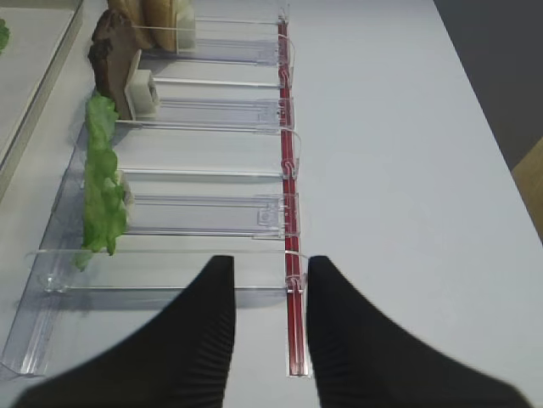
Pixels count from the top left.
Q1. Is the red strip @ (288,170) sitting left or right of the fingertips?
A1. Right

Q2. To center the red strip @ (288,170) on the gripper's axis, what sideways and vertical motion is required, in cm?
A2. Right by 1.5 cm; down by 4.8 cm

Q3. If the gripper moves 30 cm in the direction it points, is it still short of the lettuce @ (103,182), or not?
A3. No

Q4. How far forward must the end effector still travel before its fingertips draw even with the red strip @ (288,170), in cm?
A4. ~23.9 cm

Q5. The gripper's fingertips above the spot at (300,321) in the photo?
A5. Yes

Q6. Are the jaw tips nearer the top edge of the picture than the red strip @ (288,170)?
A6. No

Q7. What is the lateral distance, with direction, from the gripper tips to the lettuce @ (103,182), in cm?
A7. Left by 9.6 cm

